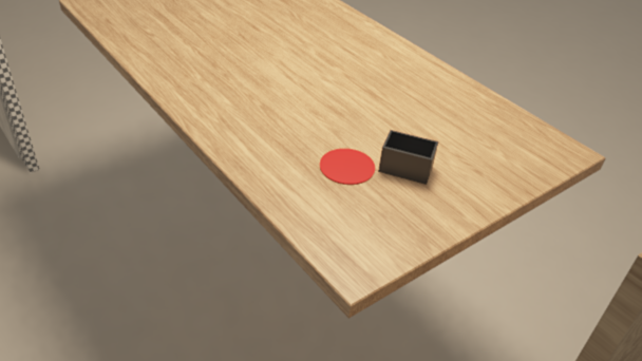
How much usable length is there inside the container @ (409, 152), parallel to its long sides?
Approximately 7.7 cm
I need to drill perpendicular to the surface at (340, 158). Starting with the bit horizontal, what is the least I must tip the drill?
Approximately 90 degrees
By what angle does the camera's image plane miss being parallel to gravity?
Approximately 40 degrees
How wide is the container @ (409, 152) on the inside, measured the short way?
Approximately 4.8 cm
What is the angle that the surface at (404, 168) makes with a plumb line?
Approximately 0 degrees
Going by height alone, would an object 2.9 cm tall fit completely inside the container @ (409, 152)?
Yep
